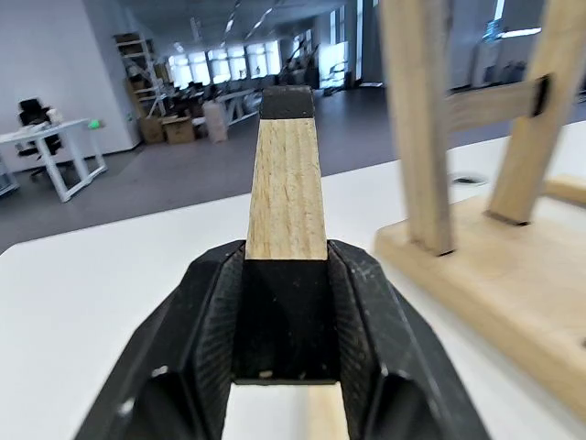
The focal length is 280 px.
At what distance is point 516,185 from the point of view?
25.2cm

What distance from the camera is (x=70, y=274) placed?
0.331 meters

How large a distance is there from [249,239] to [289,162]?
44 millimetres

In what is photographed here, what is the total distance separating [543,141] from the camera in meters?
0.232

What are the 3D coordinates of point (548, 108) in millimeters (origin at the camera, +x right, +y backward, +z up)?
(209, -224, 103)

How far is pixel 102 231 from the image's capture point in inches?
16.55

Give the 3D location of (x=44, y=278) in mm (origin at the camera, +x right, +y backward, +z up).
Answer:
(-296, -330, -51)

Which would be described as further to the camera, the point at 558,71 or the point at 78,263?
the point at 78,263

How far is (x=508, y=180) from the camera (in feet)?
0.846

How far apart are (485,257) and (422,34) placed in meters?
0.169

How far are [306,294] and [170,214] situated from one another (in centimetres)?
41.0

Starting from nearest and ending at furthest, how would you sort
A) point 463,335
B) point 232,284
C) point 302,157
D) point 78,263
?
point 232,284
point 302,157
point 463,335
point 78,263

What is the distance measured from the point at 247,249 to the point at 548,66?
28.8 cm

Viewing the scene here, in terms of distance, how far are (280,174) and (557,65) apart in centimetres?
25.5

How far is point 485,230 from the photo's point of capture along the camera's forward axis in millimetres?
257

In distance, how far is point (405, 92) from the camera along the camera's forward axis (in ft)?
0.623

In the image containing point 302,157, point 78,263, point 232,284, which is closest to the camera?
point 232,284

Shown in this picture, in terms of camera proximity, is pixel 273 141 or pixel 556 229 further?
pixel 556 229

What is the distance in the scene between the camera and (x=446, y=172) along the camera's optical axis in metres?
0.203

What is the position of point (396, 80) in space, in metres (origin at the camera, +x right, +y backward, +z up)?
(0.071, -0.192, 0.107)

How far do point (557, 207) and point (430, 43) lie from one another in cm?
28.6

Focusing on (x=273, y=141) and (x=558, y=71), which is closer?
(x=273, y=141)

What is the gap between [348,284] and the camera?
0.069 metres
